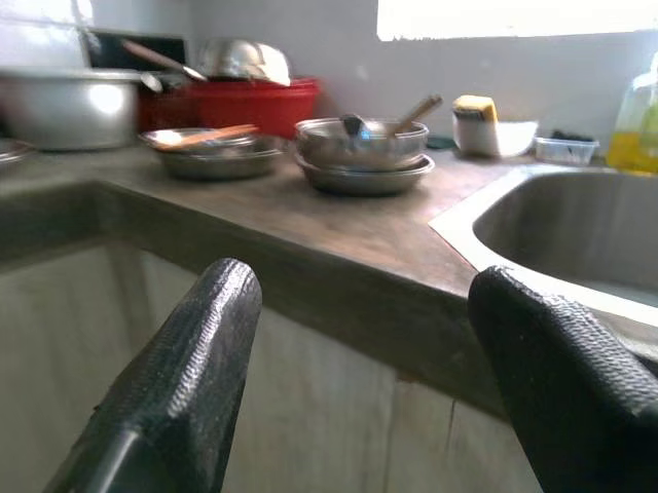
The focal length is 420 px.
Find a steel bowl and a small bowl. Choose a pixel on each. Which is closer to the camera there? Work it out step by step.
Steel bowl: pixel (325, 146), depth ≈ 43.2 cm
Small bowl: pixel (501, 139), depth ≈ 65.2 cm
Compare the depths: 43.2 < 65.2
Closer to the camera: steel bowl
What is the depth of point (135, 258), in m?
0.570
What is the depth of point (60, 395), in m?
0.587
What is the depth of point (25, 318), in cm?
52.3
